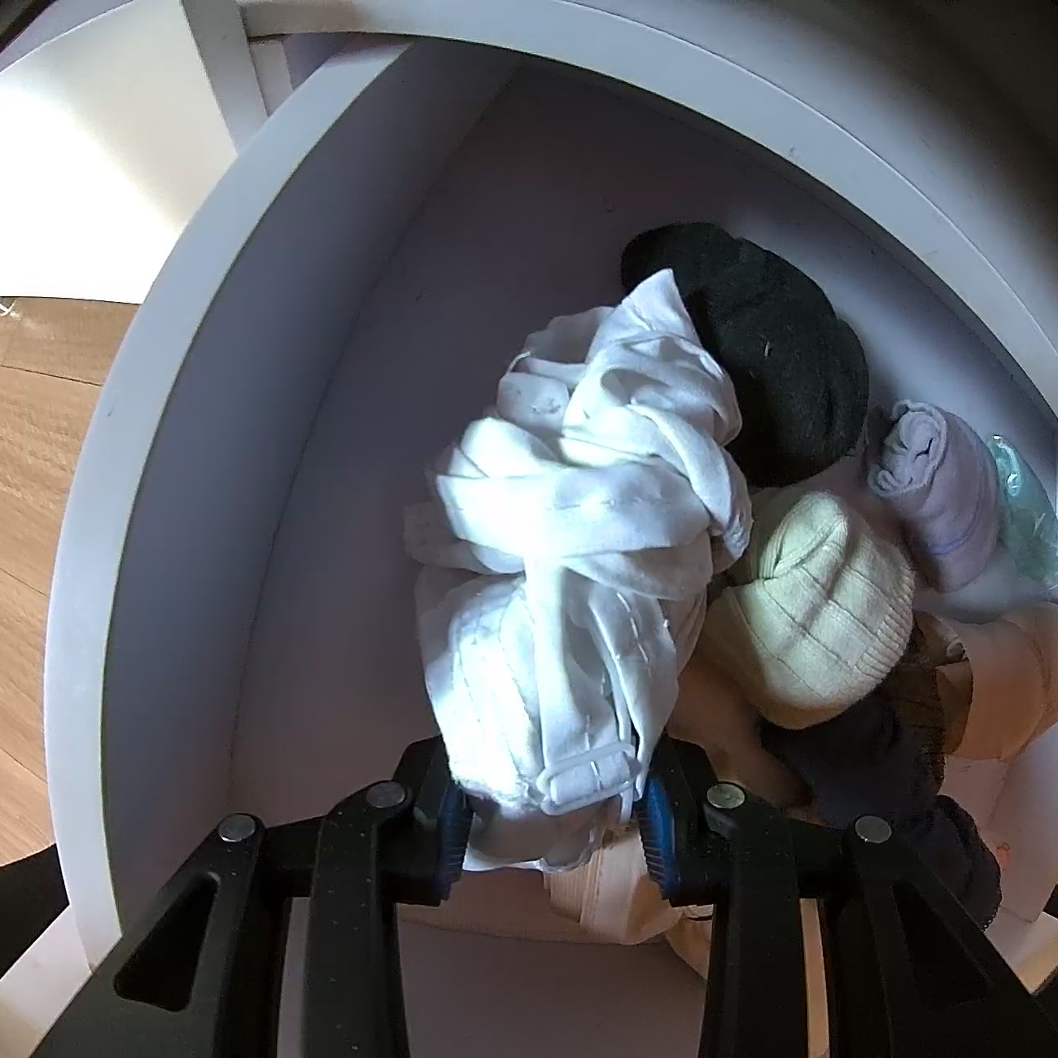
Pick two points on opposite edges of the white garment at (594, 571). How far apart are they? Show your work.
Real size ≈ 7.3 cm
Edge pixels: (416, 597), (741, 551)
Size in pixels = √((741 − 416)² + (597 − 551)²) = 328 px
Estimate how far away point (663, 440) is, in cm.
9.8
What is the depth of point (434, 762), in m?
0.094
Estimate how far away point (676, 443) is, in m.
0.098
